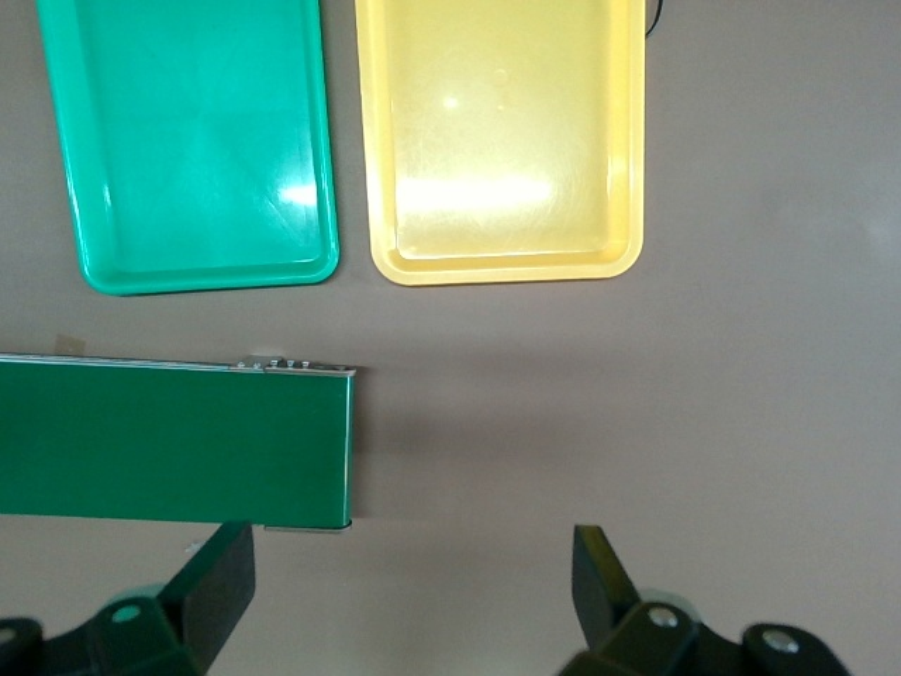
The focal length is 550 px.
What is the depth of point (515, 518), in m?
0.598
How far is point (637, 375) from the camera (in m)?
0.576
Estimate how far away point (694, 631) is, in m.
0.101
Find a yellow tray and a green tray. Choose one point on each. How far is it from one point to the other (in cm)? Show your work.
Yellow tray: at (504, 104), depth ~ 53.1 cm
Green tray: at (192, 120), depth ~ 52.9 cm
Offset across the image ~ 30.6 cm
Depth offset = 53.1 - 52.9 = 0.2 cm
Straight-line distance = sqrt(offset across the image**2 + depth offset**2) = sqrt(30.6**2 + 0.2**2) = 30.6 cm
